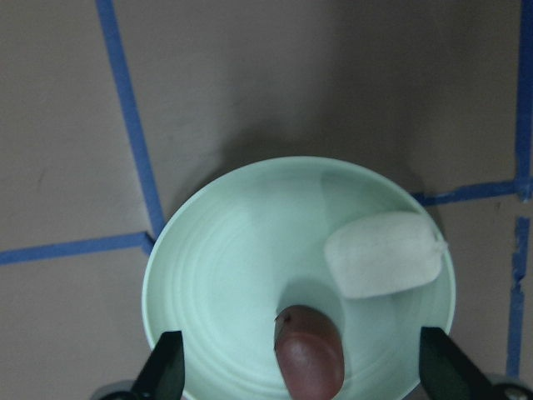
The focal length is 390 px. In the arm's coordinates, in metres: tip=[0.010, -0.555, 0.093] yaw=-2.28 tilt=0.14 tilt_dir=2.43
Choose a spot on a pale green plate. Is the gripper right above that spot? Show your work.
Pale green plate: pixel (237, 256)
Spot straight below the gripper: (287, 249)
Gap right in the picture ≈ -0.034 m
Gap up in the picture ≈ -0.004 m
Picture right, in the arm's axes = (cos(yaw), sin(yaw)) = (cos(-2.28), sin(-2.28)) = (-0.651, -0.759)
Picture up, in the arm's axes = (-sin(yaw), cos(yaw)) = (0.759, -0.651)
Move = gap right × picture right + gap up × picture up = -0.034 × (-0.651, -0.759) + (-0.004) × (0.759, -0.651) = (0.019, 0.028) m
Target = tip + move = (0.010, -0.555) + (0.019, 0.028) = (0.029, -0.527) m
Distance to move = √(0.019² + 0.028²) = 0.034 m
Lined up (within 0.02 m)? 0.034 ≥ 0.02, so no
